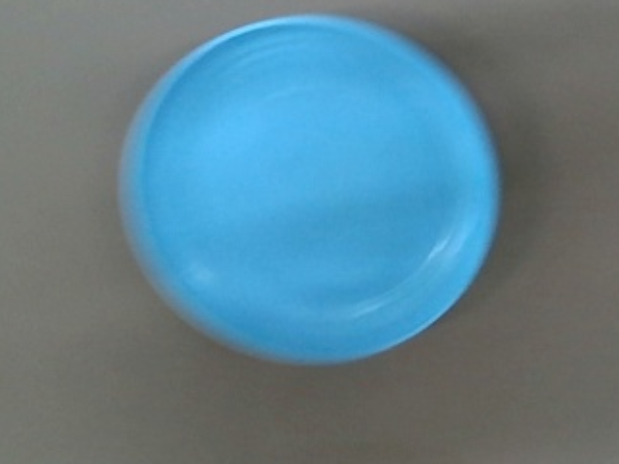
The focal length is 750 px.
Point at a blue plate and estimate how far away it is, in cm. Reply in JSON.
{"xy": [310, 178], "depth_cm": 42.0}
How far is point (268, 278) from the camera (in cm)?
43.9
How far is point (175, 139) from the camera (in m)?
0.40
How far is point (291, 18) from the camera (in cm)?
37.0
